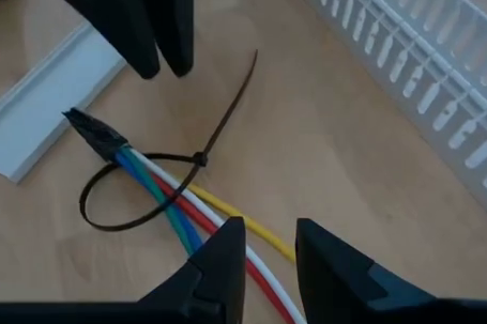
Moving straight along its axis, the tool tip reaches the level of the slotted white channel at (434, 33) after 168 millimetres.
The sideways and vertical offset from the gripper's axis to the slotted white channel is 132 millimetres to the right and 63 millimetres up.
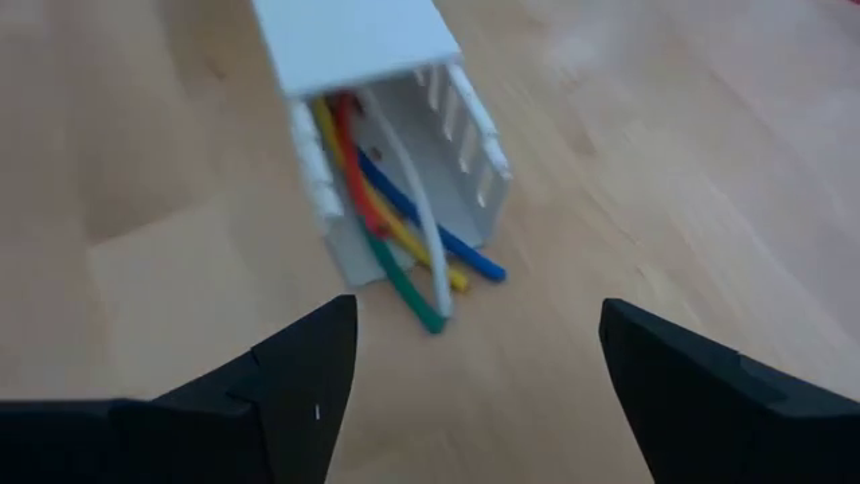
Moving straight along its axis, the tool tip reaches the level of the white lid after 44 millimetres.
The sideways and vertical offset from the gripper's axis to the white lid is 37 millimetres to the left and 66 millimetres up.
